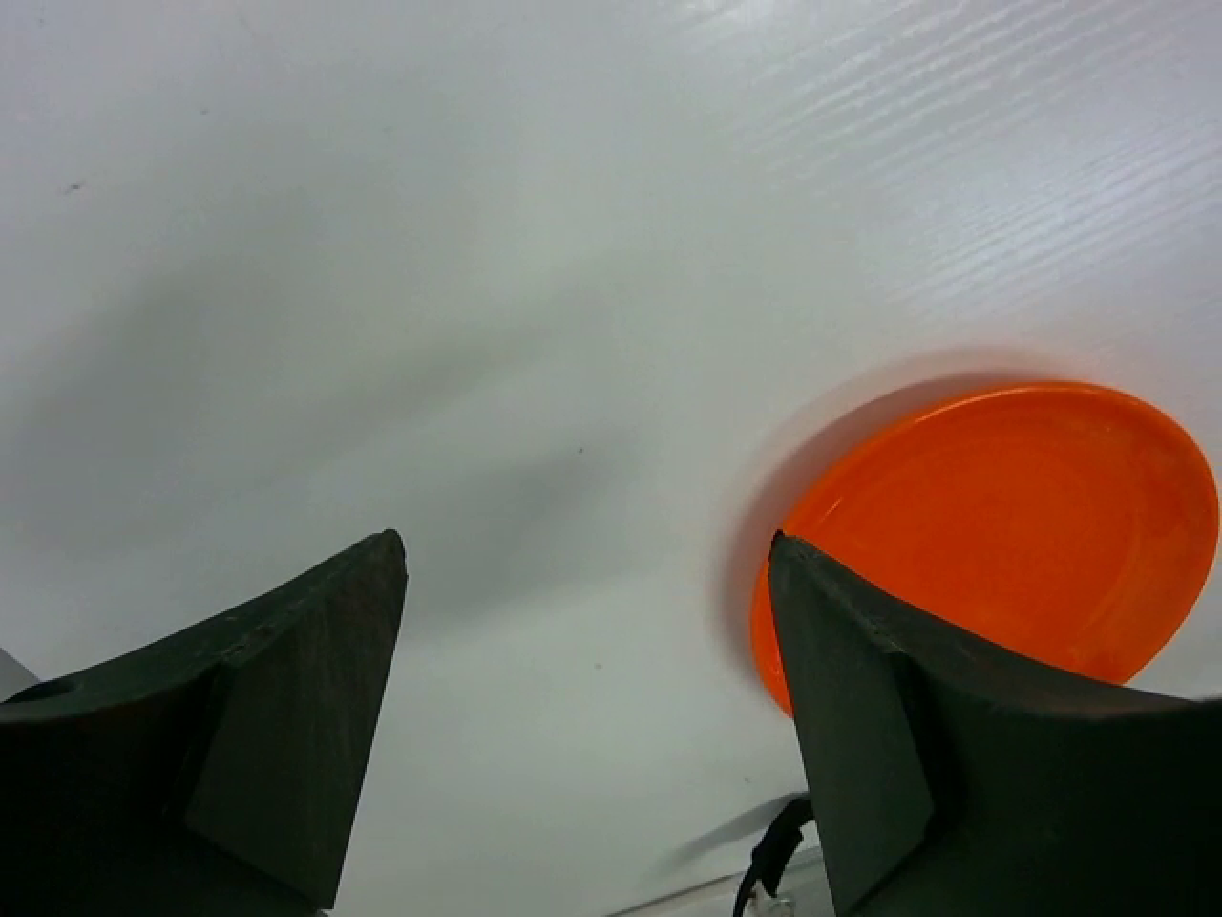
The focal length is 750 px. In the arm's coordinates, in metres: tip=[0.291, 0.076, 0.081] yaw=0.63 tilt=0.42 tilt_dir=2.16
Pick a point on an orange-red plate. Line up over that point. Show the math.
Orange-red plate: at (1041, 514)
Where the gripper would land: (587, 411)
Gap right in the image ≈ 0.145 m
Gap up in the image ≈ -0.039 m
Image right, in the arm's axes = (cos(yaw), sin(yaw)) = (cos(0.63), sin(0.63)) = (0.808, 0.589)
Image up, in the arm's axes = (-sin(yaw), cos(yaw)) = (-0.589, 0.808)
Move = gap right * image right + gap up * image up = 0.145 * (0.808, 0.589) + (-0.039) * (-0.589, 0.808) = (0.140, 0.054) m
Goal = tip + move = (0.291, 0.076) + (0.140, 0.054) = (0.431, 0.130) m
Length of the move = sqrt(0.140^2 + 0.054^2) = 0.150 m
Lined up before the move (within 0.02 m)? 0.150 >= 0.02, so no
